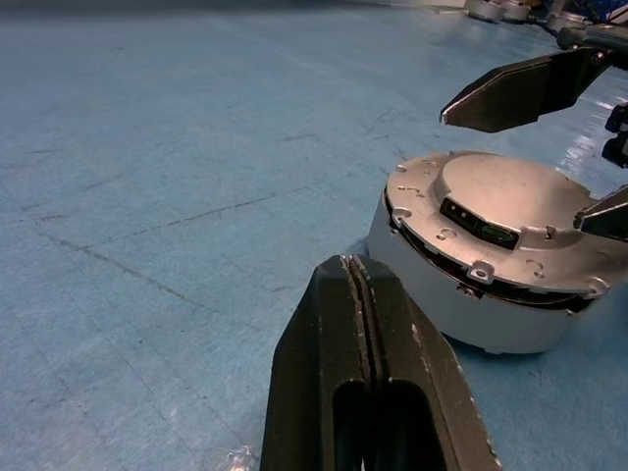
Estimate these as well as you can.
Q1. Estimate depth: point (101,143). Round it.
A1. It's 21 centimetres away.

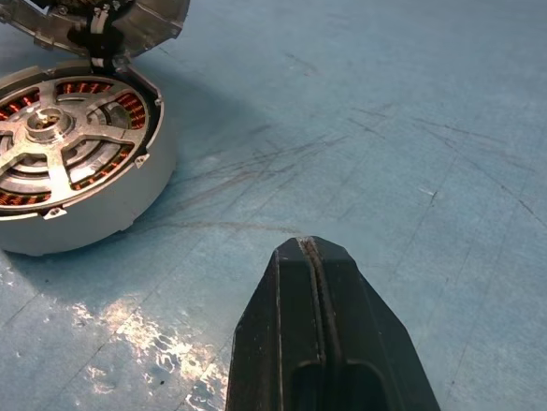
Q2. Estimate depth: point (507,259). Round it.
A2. It's 15 centimetres away.

